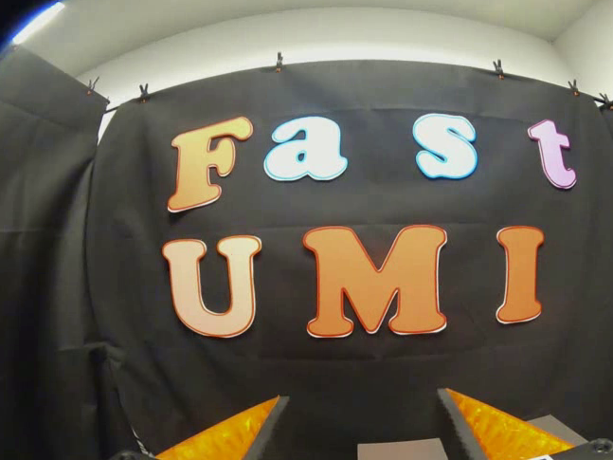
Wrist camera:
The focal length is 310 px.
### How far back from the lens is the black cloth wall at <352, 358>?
0.73 meters

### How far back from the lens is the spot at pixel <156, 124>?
0.98 meters

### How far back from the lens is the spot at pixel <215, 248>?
0.85 meters

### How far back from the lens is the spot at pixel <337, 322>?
0.74 meters

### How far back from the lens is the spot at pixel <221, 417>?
0.78 meters

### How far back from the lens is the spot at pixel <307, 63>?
0.93 meters

